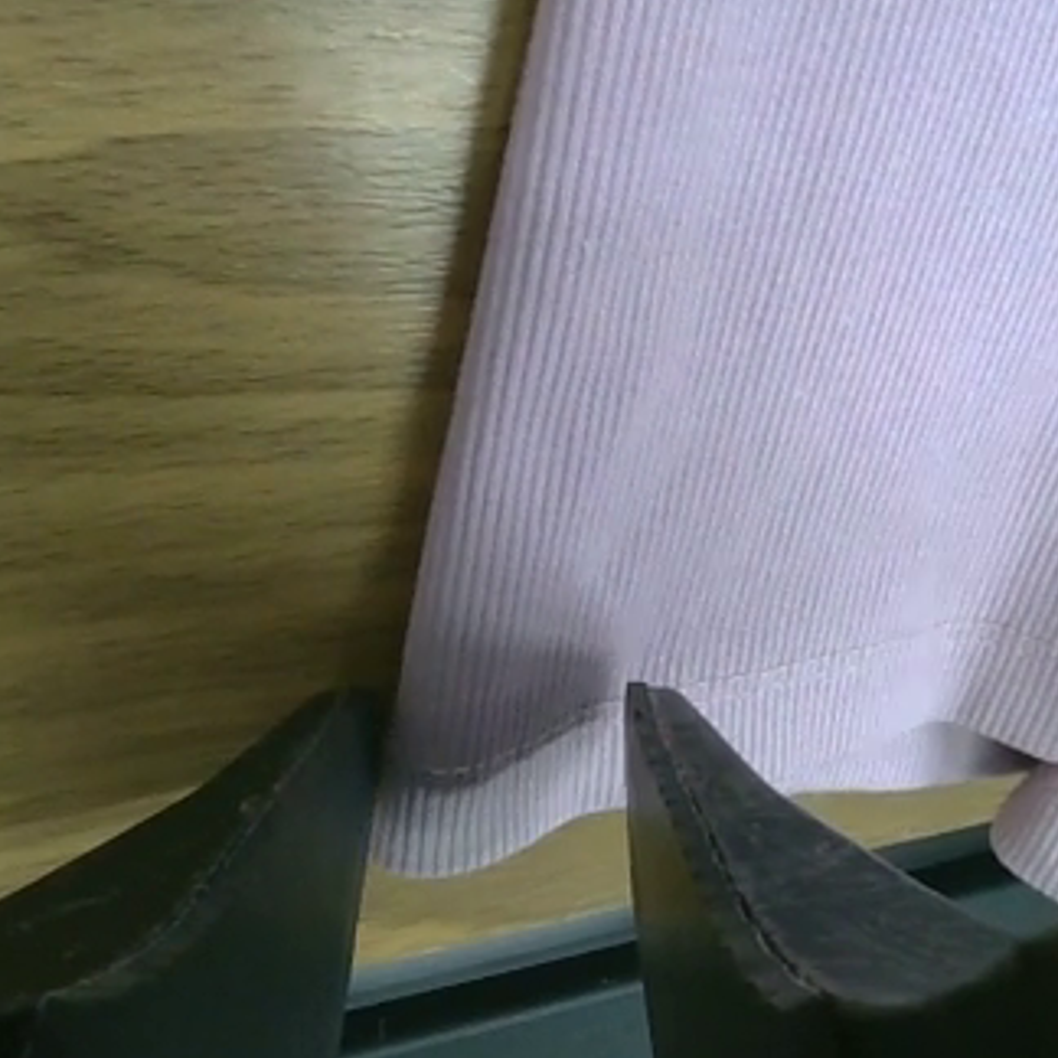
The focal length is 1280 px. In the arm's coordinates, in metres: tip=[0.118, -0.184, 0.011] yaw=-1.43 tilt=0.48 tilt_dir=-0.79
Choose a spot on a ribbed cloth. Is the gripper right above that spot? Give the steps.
Ribbed cloth: at (1033, 288)
Going straight down, the gripper lands at: (494, 709)
Gap right in the picture ≈ 0.066 m
Gap up in the picture ≈ 0.041 m
Picture right, in the arm's axes = (cos(yaw), sin(yaw)) = (cos(-1.43), sin(-1.43)) = (0.140, -0.990)
Picture up, in the arm's axes = (-sin(yaw), cos(yaw)) = (0.990, 0.140)
Move = gap right · picture right + gap up · picture up = 0.066 · (0.140, -0.990) + 0.041 · (0.990, 0.140) = (0.050, -0.060) m
Target = tip + move = (0.118, -0.184) + (0.050, -0.060) = (0.168, -0.244) m
Distance to move = √(0.050² + (-0.060)²) = 0.078 m
Lined up (within 0.02 m)? 0.078 ≥ 0.02, so no
